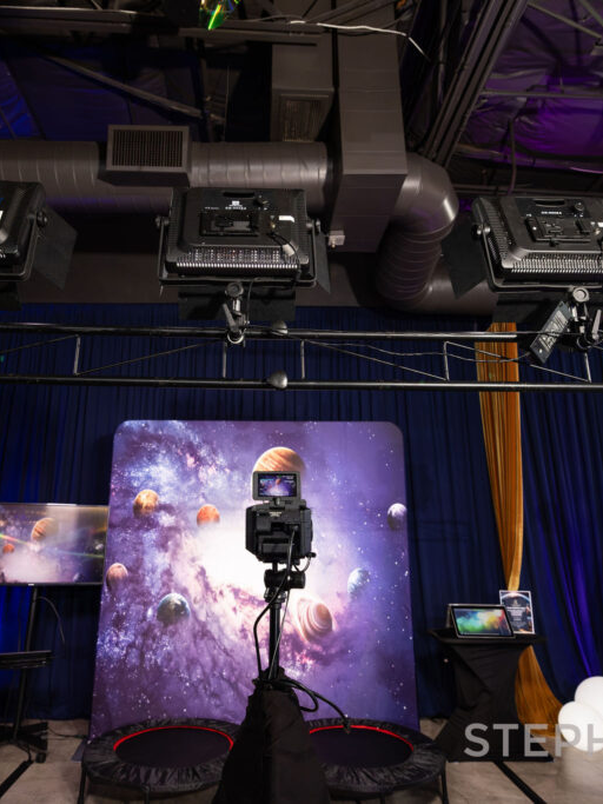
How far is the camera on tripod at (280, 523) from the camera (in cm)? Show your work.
Edge pixels: (280, 471), (280, 564)
Real size ≈ 34.5 cm
Size in pixels = 564 - 471 = 93 px
Focal length ≈ 530 px
Distance from the camera = focal length × real size / size in pixels = 530 × 34.5 / 93 = 196.6 cm
